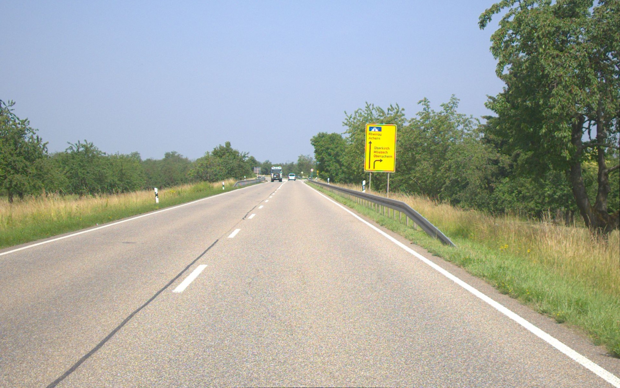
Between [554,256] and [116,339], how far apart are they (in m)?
11.5

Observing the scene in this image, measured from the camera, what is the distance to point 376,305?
42.2 ft

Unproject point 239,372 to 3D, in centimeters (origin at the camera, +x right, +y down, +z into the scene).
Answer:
(-53, 139, 849)

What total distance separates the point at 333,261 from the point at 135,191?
34.4 metres

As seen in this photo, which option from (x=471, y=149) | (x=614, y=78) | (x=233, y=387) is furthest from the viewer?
(x=471, y=149)

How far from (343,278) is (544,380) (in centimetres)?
805

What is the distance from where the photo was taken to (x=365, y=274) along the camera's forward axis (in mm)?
16896

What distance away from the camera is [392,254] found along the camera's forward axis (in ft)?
68.3

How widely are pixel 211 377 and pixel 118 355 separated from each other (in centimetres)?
130

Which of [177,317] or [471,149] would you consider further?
[471,149]

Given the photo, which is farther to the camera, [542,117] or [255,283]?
[542,117]

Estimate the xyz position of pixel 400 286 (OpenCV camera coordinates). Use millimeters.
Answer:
(1263, 1306, 15151)

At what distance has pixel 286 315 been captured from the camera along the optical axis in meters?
11.9

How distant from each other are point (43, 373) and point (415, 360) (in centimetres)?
299

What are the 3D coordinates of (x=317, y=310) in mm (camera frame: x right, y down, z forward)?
(110, 1337, 12346)

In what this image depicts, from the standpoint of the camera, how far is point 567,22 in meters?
25.6

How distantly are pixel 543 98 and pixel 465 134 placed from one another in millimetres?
34781

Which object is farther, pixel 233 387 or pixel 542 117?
pixel 542 117

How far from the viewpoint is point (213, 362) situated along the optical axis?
8954 mm

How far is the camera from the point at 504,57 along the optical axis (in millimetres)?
25749

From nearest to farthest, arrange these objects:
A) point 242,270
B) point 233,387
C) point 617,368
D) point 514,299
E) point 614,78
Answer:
point 233,387 → point 617,368 → point 514,299 → point 242,270 → point 614,78

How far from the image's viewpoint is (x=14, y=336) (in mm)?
10215

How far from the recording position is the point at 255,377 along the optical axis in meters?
8.24
